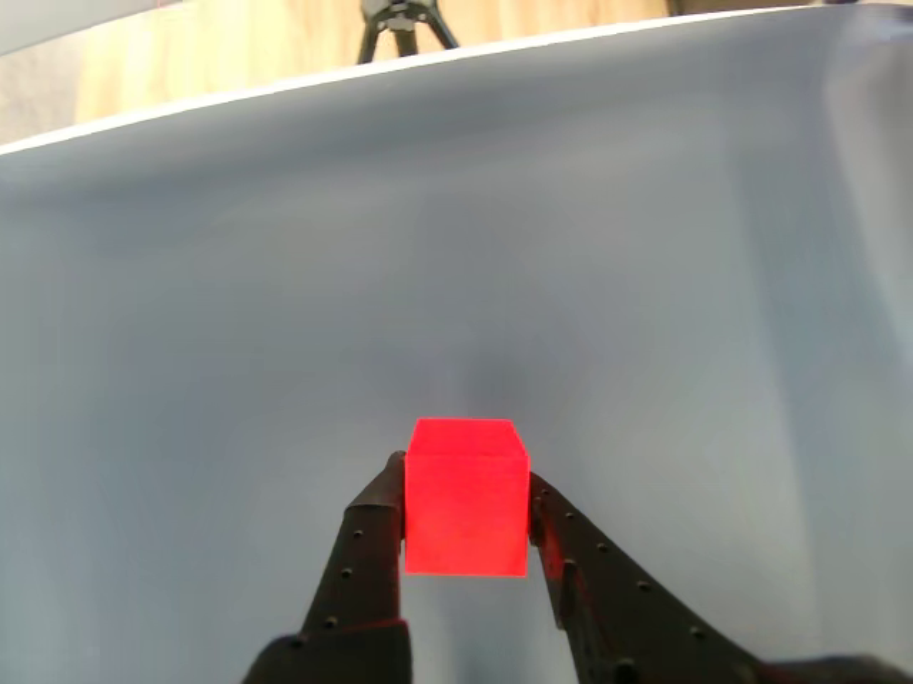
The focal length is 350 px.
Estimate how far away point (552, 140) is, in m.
0.199
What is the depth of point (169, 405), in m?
0.218
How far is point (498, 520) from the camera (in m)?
0.104
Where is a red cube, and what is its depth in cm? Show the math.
Position in the image: (467, 495)
Endpoints: (405, 496), (530, 499)
Span in the image = √((530 - 405)² + (499 - 496)²) = 125 px
Actual span ≈ 3.7 cm
Distance from the camera = focal length × actual span / span in the image = 350 × 3.7 / 125 = 10.4 cm
